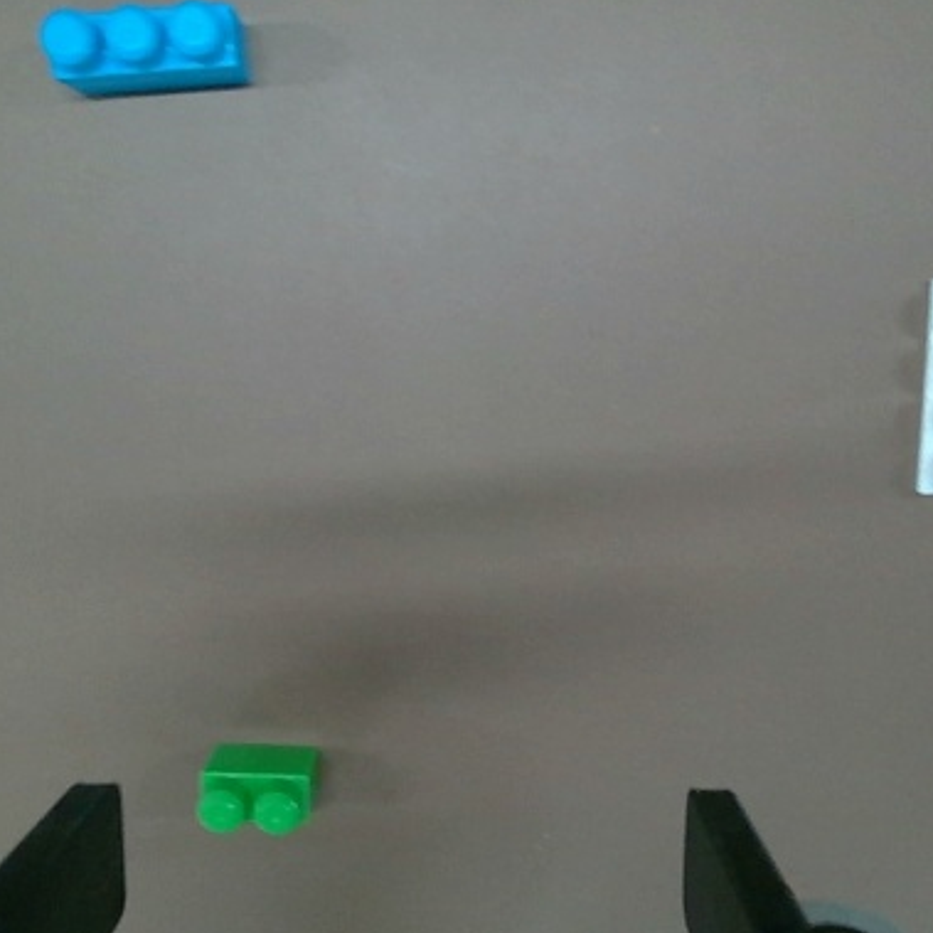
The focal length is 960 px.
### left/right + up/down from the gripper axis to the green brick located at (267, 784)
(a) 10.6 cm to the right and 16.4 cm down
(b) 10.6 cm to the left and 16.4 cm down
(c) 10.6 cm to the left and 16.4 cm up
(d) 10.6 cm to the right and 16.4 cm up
(b)

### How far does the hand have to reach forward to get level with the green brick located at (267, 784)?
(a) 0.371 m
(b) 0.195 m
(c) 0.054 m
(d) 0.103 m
(a)

